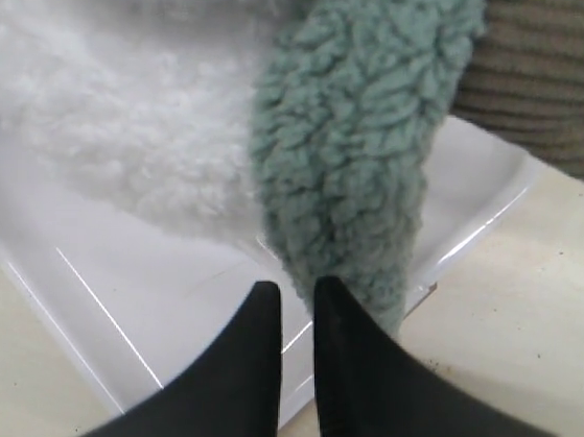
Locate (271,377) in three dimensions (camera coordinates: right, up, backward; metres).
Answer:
(-0.004, -0.027, -0.088)

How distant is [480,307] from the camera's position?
0.204 m

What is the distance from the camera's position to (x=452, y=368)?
0.667 feet

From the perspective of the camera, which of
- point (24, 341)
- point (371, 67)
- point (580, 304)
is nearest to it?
point (371, 67)

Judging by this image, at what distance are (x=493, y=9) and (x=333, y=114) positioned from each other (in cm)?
3.0

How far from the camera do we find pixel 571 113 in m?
0.091

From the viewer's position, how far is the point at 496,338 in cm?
20.2

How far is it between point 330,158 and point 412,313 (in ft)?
0.429

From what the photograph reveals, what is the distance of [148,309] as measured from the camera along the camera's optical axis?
0.221 metres

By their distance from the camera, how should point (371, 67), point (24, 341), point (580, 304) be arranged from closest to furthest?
1. point (371, 67)
2. point (580, 304)
3. point (24, 341)

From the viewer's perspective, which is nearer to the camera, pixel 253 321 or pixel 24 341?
pixel 253 321

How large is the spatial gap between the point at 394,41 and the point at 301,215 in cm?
3.6

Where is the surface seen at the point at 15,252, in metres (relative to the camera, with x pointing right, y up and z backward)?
(-0.125, -0.016, -0.232)

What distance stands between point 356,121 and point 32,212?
193 millimetres

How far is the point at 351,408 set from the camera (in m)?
0.068

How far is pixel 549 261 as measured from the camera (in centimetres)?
20.3

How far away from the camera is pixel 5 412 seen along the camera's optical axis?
226 mm

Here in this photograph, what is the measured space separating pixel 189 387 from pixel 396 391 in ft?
0.093

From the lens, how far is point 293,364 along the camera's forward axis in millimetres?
208

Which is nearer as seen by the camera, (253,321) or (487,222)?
(253,321)

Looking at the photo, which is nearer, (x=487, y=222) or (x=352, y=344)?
(x=352, y=344)

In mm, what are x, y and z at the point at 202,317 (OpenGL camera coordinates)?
(-38, -42, -217)

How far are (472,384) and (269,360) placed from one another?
5.63 inches
